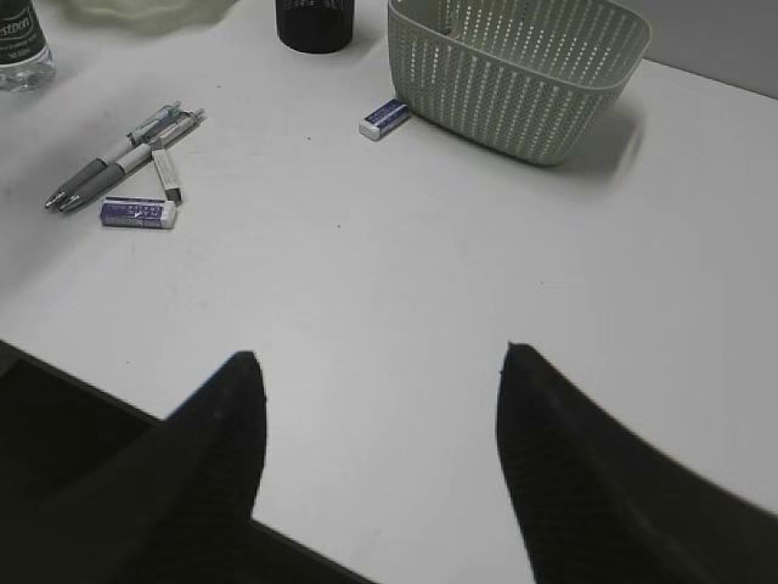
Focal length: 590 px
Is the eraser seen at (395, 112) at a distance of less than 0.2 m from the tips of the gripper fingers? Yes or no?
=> No
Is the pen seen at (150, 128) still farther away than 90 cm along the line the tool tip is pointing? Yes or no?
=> No
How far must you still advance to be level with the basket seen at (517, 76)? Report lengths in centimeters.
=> ~36.7 cm
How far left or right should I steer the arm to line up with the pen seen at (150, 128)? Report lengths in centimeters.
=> Left: 18.4 cm
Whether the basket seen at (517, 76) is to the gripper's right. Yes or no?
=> Yes
